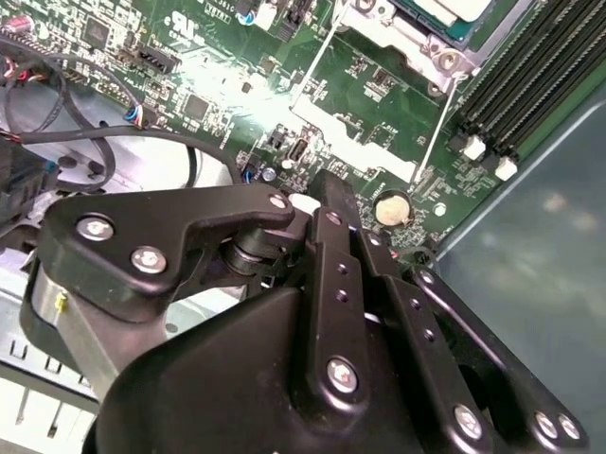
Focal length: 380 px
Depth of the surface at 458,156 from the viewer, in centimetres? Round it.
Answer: 20
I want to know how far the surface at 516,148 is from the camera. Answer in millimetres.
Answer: 192
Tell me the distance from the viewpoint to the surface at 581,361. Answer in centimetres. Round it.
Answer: 27
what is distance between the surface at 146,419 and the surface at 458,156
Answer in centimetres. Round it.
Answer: 19
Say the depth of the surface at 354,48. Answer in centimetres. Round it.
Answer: 18
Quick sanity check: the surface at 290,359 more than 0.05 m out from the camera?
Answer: Yes.
